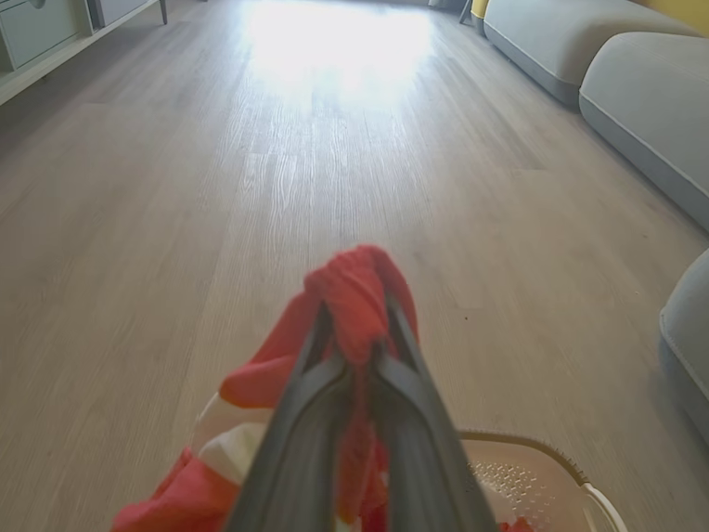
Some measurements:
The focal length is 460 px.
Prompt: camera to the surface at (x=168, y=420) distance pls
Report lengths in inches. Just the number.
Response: 26.7

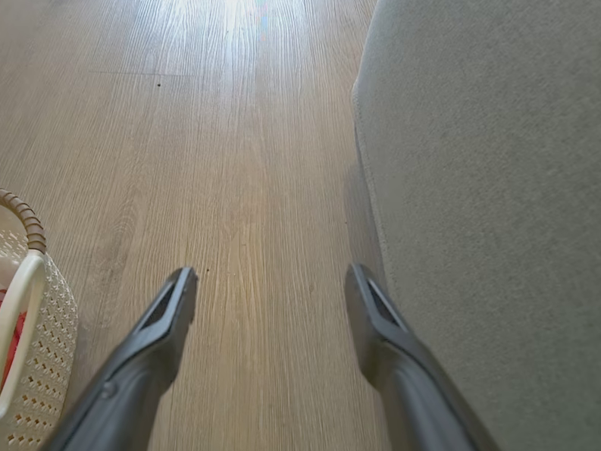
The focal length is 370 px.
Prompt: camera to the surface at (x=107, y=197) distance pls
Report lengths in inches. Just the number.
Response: 17.9

